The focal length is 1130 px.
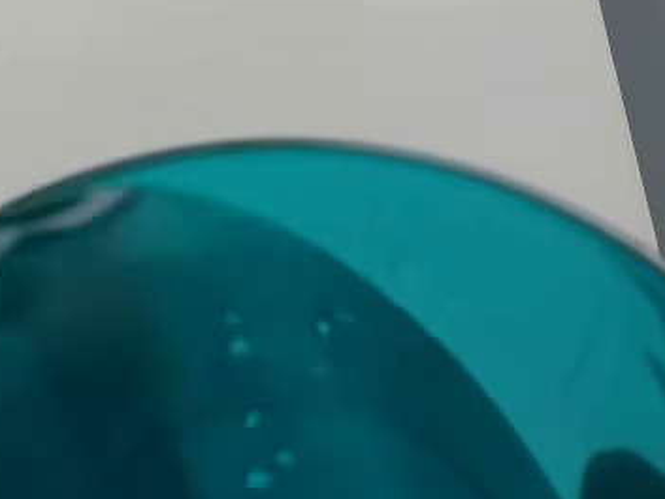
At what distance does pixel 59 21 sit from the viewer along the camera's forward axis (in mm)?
295

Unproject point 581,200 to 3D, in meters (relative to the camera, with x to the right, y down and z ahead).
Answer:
(0.090, -0.018, 0.425)

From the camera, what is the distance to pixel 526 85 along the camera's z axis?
427 millimetres

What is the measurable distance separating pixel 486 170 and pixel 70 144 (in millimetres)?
162

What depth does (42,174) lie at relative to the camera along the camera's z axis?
0.276 metres

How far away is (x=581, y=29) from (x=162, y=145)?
0.747 feet

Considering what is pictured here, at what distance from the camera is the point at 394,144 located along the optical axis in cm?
36.7

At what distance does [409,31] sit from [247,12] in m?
0.072

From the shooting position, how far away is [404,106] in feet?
1.236

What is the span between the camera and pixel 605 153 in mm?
447

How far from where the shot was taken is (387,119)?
1.210 feet

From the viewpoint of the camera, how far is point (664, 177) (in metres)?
0.594

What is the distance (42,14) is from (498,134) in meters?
0.177

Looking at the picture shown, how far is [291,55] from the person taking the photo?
0.349 m

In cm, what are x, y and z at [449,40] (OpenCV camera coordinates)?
(4.1, -7.4, 40.5)

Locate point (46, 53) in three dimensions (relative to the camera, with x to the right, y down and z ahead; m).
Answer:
(-0.074, -0.051, 0.289)

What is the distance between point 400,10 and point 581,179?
9.6 cm
